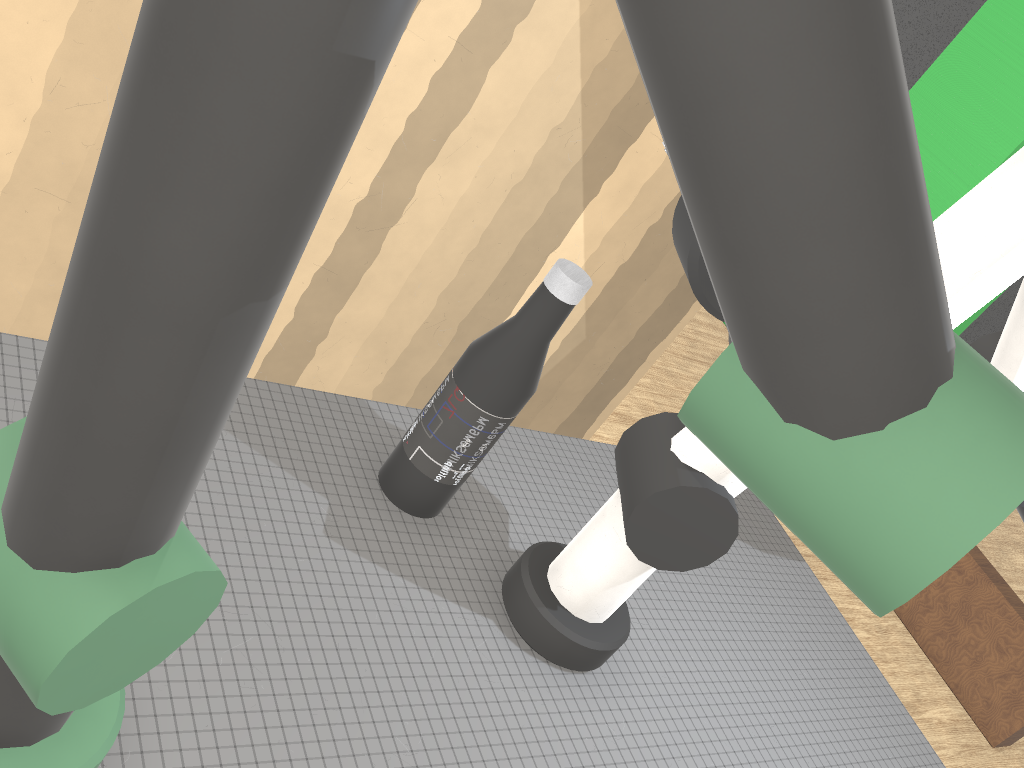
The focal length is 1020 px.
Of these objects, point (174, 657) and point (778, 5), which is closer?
point (778, 5)

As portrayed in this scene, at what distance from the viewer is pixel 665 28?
0.821 feet

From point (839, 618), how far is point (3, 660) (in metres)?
0.860

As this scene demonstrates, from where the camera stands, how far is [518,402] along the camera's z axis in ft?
2.442

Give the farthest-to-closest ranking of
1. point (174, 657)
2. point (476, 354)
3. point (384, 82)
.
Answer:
point (384, 82)
point (476, 354)
point (174, 657)

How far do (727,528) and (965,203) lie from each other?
255 mm

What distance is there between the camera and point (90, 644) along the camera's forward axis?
39.0cm

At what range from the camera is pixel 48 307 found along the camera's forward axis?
948 mm

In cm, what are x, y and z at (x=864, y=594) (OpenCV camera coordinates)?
(11.5, 6.9, 33.3)

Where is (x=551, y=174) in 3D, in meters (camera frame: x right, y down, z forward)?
(0.041, -0.217, 1.061)

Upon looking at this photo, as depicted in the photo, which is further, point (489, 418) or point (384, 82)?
point (384, 82)

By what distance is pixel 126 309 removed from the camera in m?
0.310

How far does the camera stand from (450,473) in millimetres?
775

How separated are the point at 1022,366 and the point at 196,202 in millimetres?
617

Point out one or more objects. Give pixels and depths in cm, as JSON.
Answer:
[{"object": "bottle", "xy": [479, 398], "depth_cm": 73.8}]

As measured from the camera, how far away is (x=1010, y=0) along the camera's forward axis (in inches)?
115.41

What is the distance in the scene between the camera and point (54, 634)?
1.258ft

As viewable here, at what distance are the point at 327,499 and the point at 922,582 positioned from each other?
0.516m
